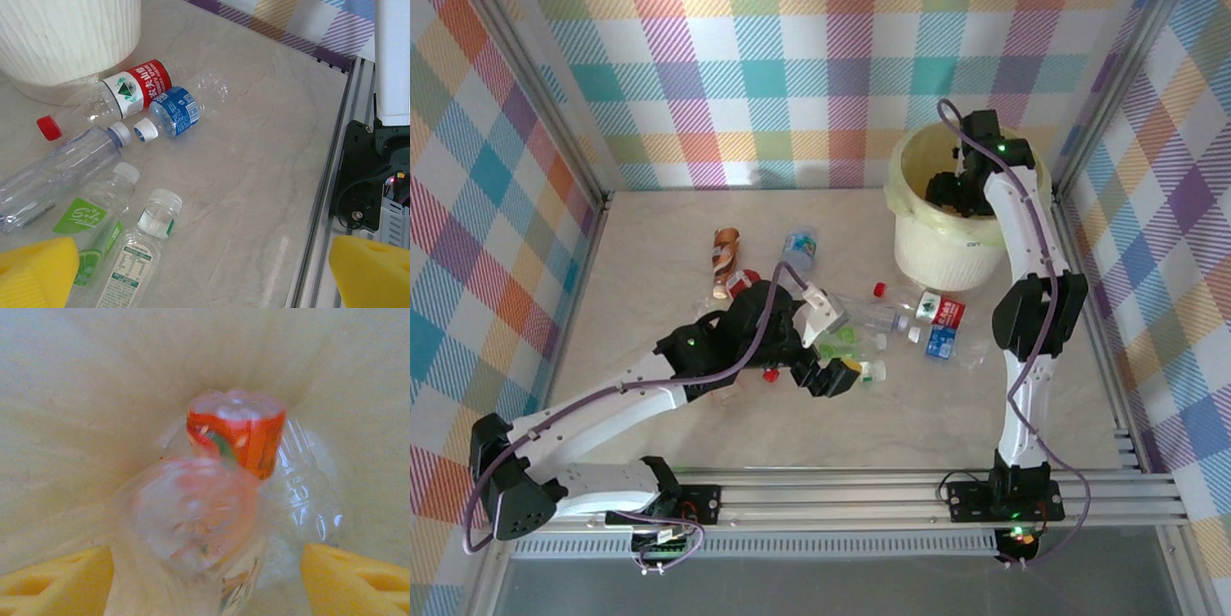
Is the target, the rail at (320, 192), left or right of where the fingers are?
1: left 2: right
2
how far ahead along the gripper direction is the rail at (320, 192)
1: 54 centimetres 2: 25 centimetres 3: 248 centimetres 4: 116 centimetres
2
